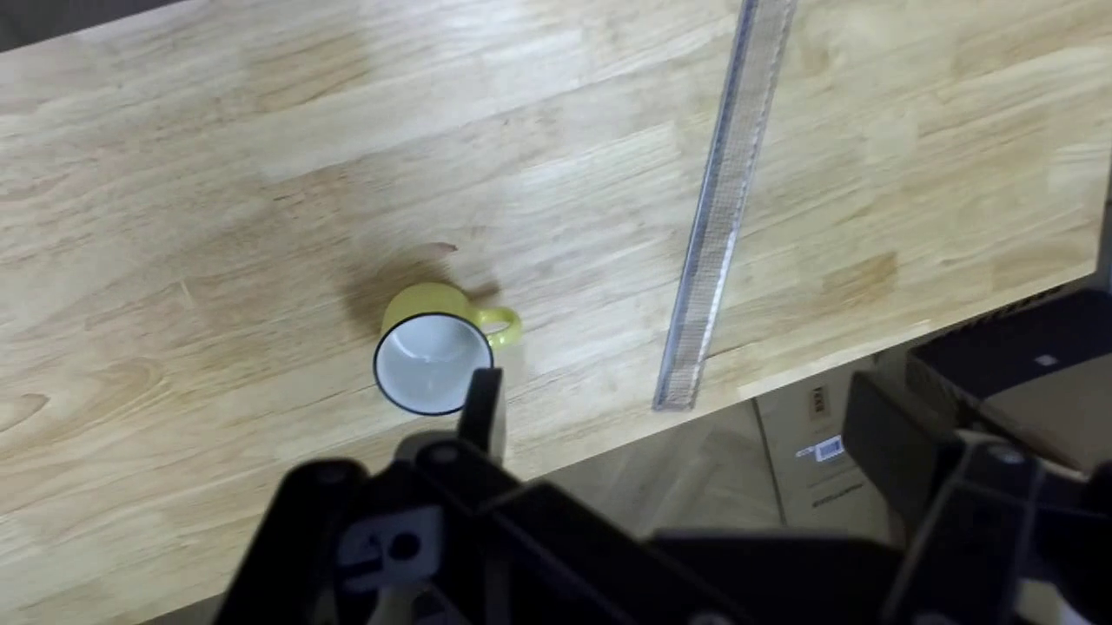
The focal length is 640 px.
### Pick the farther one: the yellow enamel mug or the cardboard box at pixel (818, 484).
The cardboard box.

